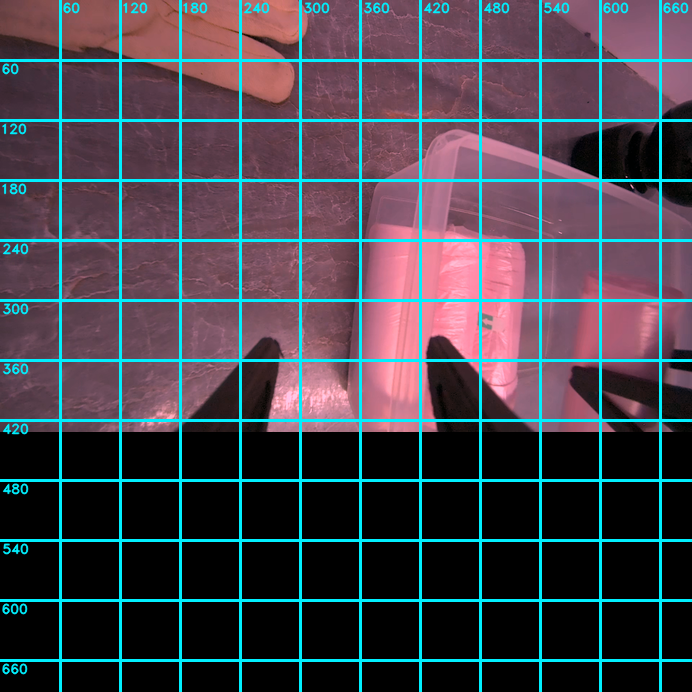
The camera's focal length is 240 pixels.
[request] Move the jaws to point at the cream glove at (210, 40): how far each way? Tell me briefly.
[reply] Just 8.8 cm to the left and 11.1 cm up.
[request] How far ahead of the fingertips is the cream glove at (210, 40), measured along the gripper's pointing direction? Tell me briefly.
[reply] The cream glove at (210, 40) is 12.2 cm ahead.
